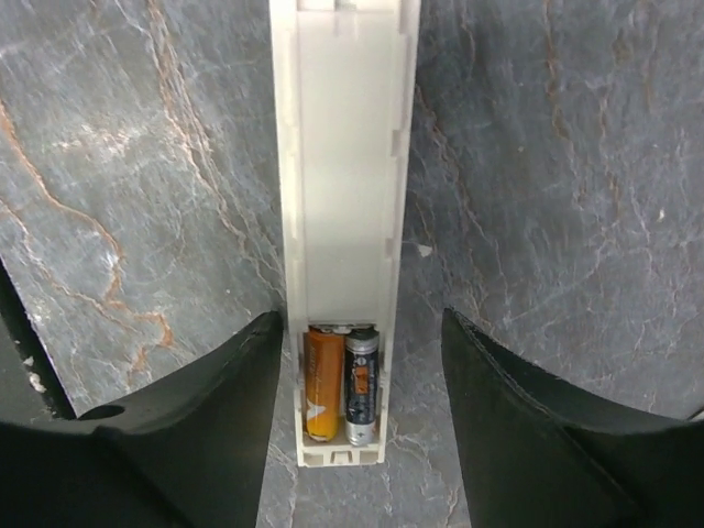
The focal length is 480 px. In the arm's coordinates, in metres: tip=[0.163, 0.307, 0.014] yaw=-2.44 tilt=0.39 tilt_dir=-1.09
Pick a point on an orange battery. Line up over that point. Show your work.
Orange battery: at (323, 343)
Spot straight below the gripper: (360, 320)
Offset right in the image ≈ -0.012 m
Offset up in the image ≈ 0.005 m, ignoring height (the point only appears below the landing spot because of the viewpoint)
Image right, in the arm's axes = (cos(yaw), sin(yaw)) = (cos(-2.44), sin(-2.44)) = (-0.764, -0.645)
Image up, in the arm's axes = (-sin(yaw), cos(yaw)) = (0.645, -0.764)
Move = offset right × image right + offset up × image up = -0.012 × (-0.764, -0.645) + 0.005 × (0.645, -0.764) = (0.012, 0.004) m
Target = tip + move = (0.163, 0.307) + (0.012, 0.004) = (0.175, 0.311) m
Distance to move = √(0.012² + 0.004²) = 0.013 m
Lined up to begin with (within 0.02 m)? 0.013 < 0.02, so yes
